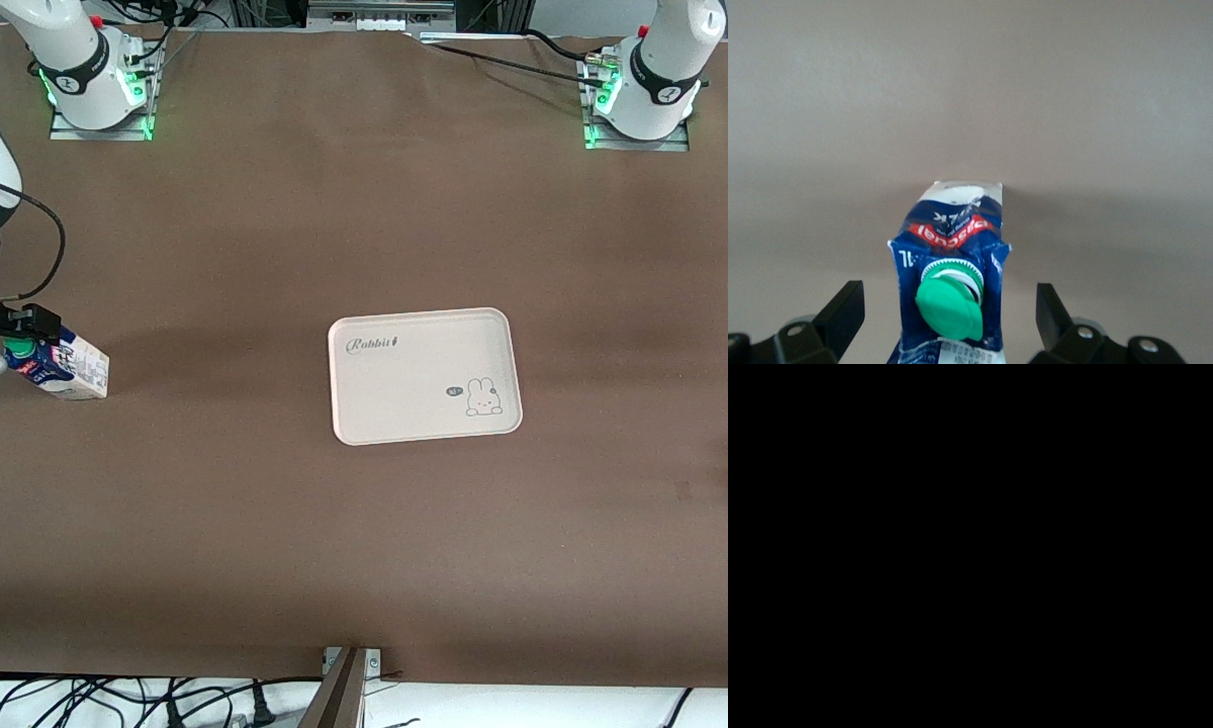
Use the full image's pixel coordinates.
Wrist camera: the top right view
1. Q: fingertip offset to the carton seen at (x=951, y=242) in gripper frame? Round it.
0cm left, 3cm up and 0cm forward, gripper frame.
